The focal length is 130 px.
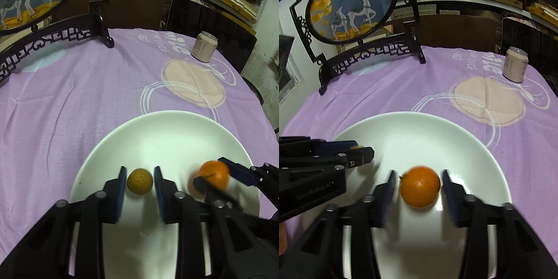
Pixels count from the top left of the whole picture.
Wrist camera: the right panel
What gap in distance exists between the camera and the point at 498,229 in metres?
0.052

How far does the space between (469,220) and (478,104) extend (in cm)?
20.7

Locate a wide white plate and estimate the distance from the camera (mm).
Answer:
(422,129), 171 mm

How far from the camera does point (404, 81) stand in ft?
0.966

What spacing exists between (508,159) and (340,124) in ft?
0.973

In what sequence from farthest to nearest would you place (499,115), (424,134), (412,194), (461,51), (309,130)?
1. (461,51)
2. (309,130)
3. (499,115)
4. (424,134)
5. (412,194)

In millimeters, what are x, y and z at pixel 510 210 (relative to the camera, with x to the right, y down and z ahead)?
(56, 43, 57)

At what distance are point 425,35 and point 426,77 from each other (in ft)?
2.711

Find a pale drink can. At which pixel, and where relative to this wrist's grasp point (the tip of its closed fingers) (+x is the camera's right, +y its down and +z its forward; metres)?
(515, 67), offset (0.237, -0.216, 0.096)

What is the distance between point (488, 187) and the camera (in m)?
0.117

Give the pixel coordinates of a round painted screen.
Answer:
(352,18)

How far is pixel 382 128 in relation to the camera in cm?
18.0

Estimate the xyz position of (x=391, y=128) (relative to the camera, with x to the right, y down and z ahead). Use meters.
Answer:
(-0.037, -0.016, 0.180)

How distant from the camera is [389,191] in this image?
0.292 feet

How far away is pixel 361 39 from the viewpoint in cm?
30.4

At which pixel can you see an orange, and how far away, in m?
(420,186), 0.101 m

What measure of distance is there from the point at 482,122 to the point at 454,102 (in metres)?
0.065

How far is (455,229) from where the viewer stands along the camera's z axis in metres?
0.111

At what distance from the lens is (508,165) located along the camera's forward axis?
0.143m

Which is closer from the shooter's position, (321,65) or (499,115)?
(499,115)

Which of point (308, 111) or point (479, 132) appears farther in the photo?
point (308, 111)
